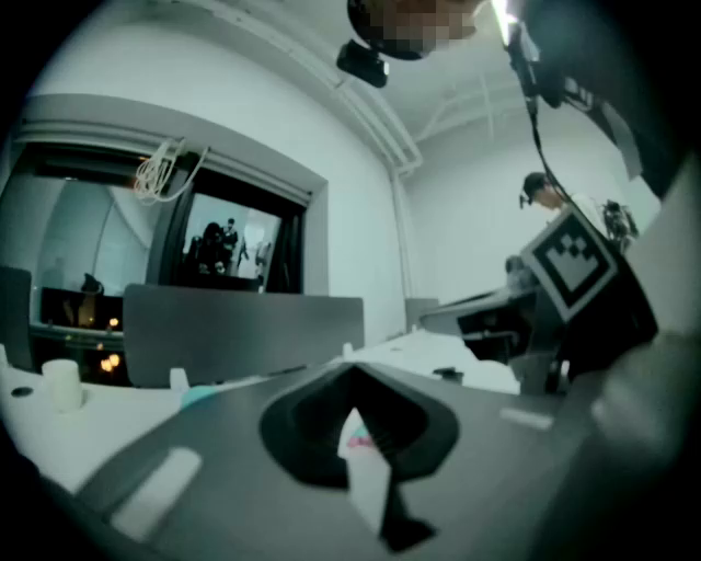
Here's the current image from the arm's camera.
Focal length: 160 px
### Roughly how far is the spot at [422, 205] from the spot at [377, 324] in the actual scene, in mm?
Approximately 1496 mm

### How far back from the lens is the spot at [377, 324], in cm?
Approximately 114.0 cm

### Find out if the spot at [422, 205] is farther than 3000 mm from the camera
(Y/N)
N

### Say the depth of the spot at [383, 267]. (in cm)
Approximately 132.7 cm

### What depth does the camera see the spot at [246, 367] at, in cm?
Approximately 36.3 cm

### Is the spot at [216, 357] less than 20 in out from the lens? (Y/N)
Y

